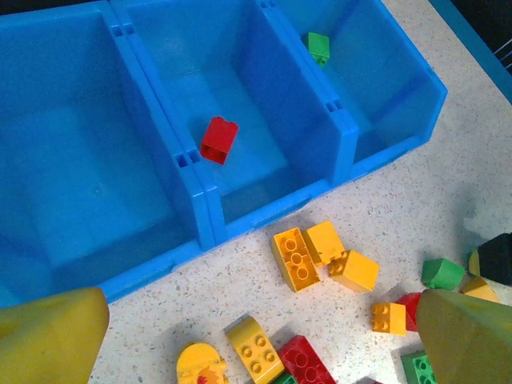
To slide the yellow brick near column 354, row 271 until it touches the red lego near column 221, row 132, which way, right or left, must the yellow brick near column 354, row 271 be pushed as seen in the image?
left
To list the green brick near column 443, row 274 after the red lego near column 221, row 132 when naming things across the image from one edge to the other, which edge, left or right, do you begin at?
left
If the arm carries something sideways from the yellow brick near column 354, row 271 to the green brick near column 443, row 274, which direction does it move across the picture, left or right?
right
